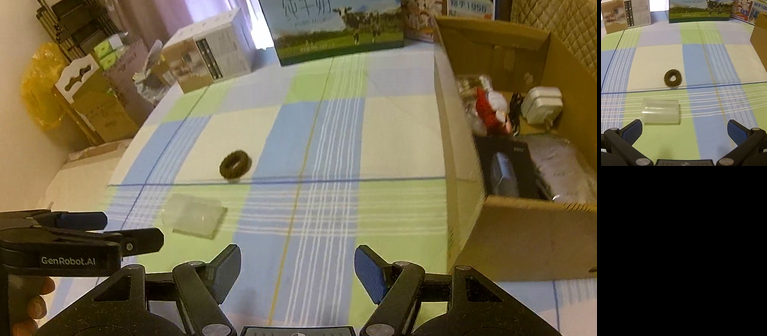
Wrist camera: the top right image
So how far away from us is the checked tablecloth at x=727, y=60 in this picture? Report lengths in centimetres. Approximately 40.7 centimetres.
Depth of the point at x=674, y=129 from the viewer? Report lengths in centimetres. 27.0 centimetres, roughly.
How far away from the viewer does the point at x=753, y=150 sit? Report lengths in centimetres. 7.0 centimetres or so.
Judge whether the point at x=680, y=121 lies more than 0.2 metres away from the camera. yes
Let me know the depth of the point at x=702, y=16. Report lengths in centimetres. Looks like 53.4 centimetres.
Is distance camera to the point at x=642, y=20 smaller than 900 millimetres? yes
